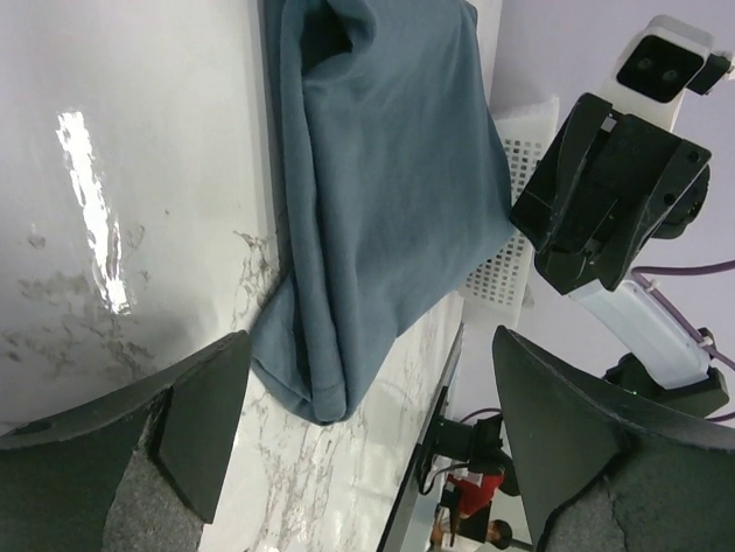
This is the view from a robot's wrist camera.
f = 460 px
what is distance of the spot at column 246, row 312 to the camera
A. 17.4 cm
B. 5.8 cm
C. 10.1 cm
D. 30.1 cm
A
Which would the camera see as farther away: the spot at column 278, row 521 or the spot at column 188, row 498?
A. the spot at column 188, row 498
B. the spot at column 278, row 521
B
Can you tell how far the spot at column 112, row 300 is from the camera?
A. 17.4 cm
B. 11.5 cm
B
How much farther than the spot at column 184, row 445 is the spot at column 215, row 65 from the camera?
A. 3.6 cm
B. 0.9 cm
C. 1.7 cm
A
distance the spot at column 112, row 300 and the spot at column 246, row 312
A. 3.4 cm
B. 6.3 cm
B
